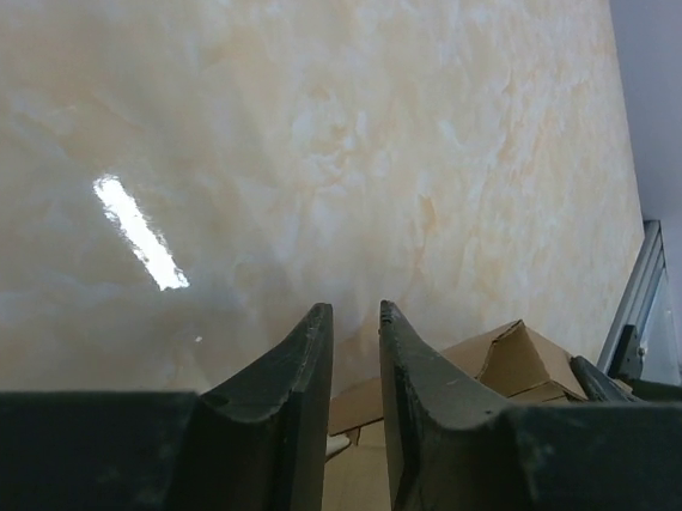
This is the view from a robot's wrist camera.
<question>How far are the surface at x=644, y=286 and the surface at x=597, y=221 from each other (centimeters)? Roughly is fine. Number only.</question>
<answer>21</answer>
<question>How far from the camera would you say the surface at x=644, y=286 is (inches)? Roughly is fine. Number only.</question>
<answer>24</answer>
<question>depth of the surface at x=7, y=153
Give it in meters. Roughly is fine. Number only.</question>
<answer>0.12</answer>
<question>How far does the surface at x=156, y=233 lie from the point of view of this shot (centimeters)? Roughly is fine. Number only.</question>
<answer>15</answer>
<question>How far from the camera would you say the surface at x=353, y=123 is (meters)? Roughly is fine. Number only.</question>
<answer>0.21</answer>
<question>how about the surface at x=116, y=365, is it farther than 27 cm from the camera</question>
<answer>no</answer>
